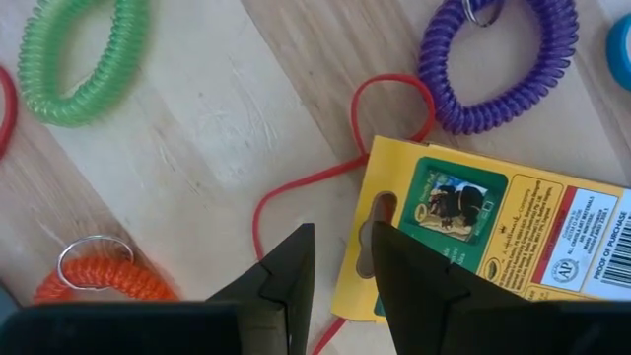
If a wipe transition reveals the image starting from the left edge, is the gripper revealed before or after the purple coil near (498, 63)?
before
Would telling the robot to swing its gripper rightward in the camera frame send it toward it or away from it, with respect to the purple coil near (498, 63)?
toward it
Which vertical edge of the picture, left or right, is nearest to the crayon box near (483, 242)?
right
